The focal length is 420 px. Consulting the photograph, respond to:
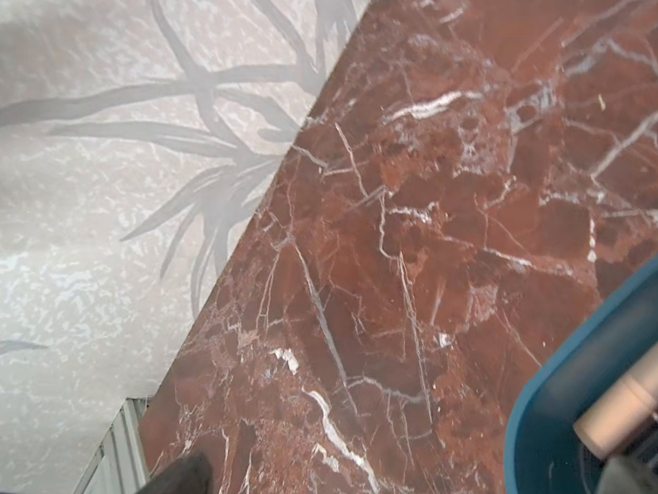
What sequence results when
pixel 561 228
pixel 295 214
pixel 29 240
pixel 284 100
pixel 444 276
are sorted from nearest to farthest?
pixel 561 228 → pixel 444 276 → pixel 295 214 → pixel 29 240 → pixel 284 100

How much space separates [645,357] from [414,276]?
7.36 inches

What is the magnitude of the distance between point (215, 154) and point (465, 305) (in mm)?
449

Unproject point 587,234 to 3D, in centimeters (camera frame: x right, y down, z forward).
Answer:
(17.3, -0.8, 25.4)

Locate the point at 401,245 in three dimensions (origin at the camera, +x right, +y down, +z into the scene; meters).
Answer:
(0.069, -0.002, 0.378)

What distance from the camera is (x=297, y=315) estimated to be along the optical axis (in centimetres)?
45.7

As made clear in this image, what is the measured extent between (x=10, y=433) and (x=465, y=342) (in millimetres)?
635

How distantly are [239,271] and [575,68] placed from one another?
1.477ft

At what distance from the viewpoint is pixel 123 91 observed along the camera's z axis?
1.827ft

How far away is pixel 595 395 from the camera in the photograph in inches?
8.14

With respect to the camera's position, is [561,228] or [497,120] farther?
[497,120]

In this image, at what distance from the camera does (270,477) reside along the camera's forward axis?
405 mm

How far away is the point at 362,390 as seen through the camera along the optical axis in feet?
1.17

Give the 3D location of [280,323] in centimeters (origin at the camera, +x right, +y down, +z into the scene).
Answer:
(-4.9, 7.7, 47.6)

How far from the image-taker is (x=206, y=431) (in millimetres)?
507

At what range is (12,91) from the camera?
0.52m

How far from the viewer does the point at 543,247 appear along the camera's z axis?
0.27 m

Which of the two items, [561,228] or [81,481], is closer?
[561,228]

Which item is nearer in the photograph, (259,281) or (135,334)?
(259,281)

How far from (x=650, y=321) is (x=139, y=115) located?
0.58 metres

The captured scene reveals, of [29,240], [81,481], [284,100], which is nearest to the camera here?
[29,240]

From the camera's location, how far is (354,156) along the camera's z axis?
48.0 cm

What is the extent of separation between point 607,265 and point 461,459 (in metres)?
0.15
